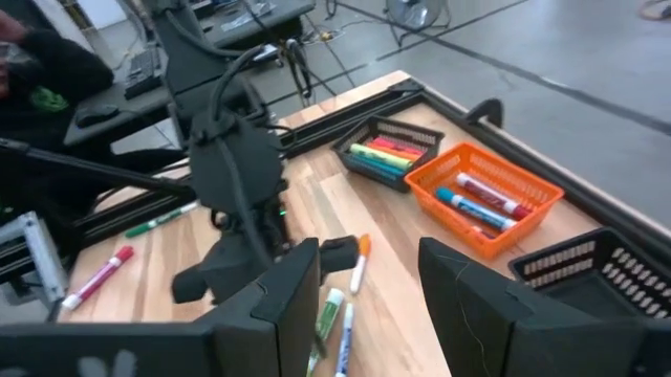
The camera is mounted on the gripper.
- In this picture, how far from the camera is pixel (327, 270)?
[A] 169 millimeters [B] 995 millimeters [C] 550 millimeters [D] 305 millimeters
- [D]
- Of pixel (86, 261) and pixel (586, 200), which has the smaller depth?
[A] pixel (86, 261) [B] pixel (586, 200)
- [B]
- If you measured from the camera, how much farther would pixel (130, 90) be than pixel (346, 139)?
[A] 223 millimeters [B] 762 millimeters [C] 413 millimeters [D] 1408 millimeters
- [C]
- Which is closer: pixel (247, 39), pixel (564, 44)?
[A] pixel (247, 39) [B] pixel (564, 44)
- [A]
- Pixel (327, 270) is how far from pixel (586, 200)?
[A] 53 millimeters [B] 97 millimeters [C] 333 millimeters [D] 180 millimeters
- [C]
